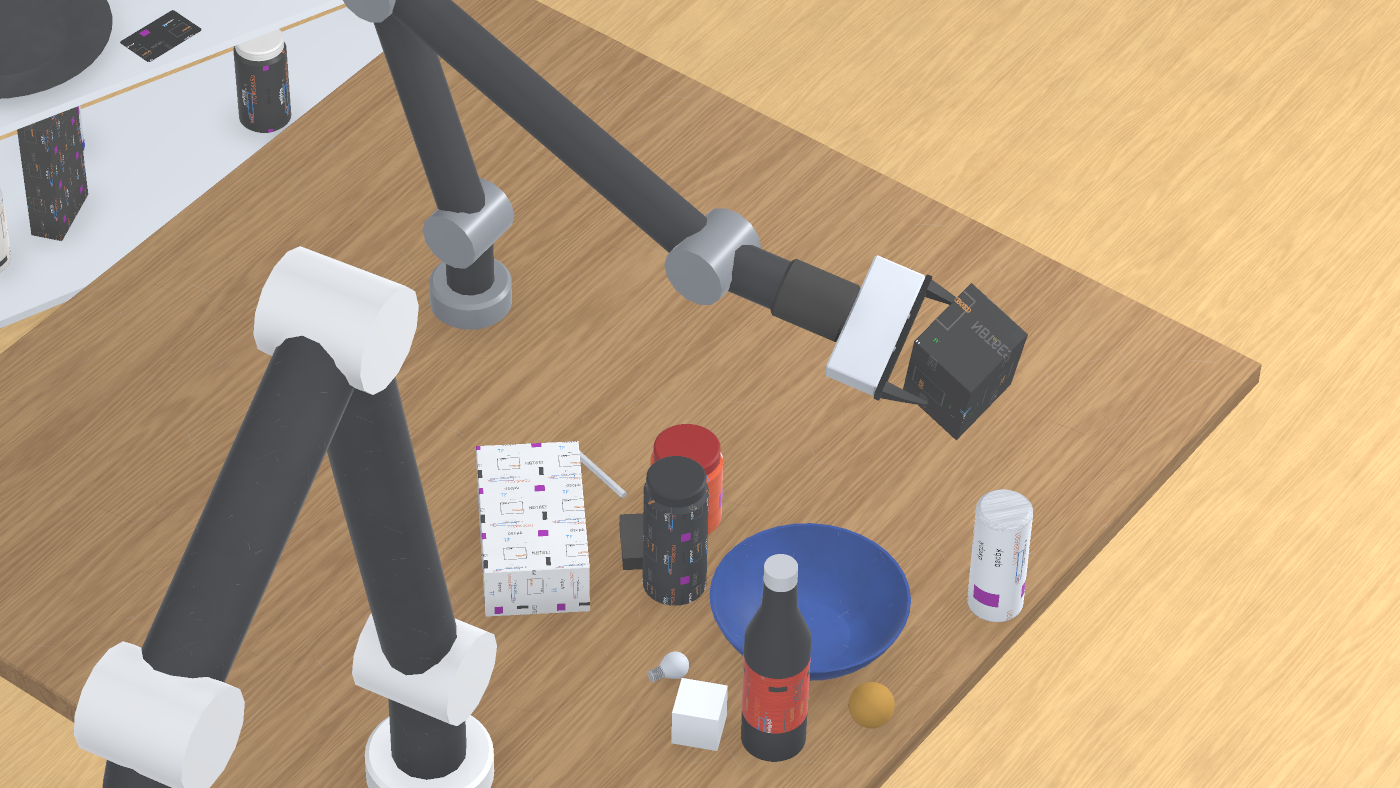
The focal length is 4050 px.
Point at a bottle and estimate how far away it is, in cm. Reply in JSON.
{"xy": [776, 668], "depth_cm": 360.9}
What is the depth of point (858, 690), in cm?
371.2
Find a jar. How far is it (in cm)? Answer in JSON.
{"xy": [675, 530], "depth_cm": 375.3}
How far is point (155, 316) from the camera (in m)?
4.10
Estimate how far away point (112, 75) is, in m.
4.83
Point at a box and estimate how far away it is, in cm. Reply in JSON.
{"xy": [964, 360], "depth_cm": 366.3}
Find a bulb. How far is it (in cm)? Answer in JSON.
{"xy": [670, 667], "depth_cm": 375.2}
